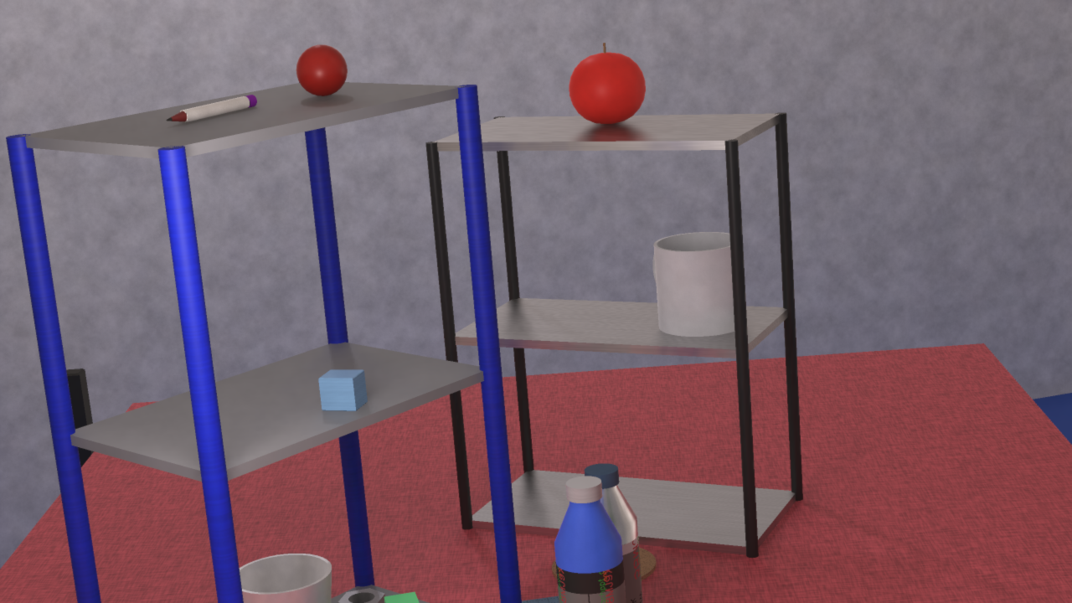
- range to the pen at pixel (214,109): 1.4 meters
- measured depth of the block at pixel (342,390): 1.4 meters
